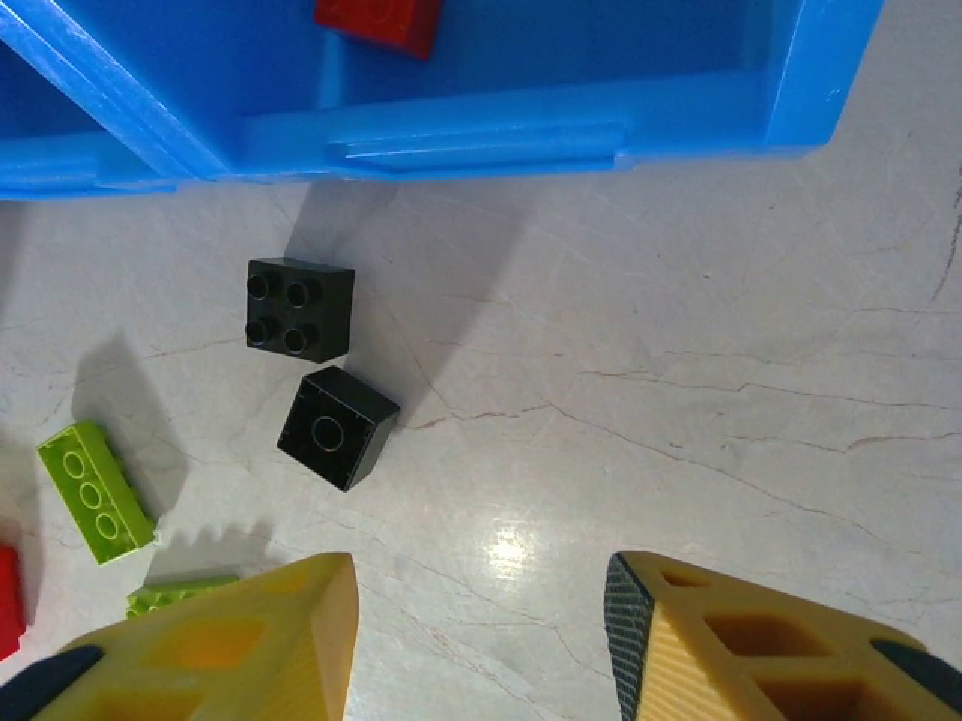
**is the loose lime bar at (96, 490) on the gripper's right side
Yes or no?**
No.

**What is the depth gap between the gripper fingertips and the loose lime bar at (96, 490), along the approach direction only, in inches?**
5.7 inches.

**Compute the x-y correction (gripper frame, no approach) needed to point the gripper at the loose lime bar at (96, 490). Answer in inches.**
Left 6.9 inches; down 3.9 inches.

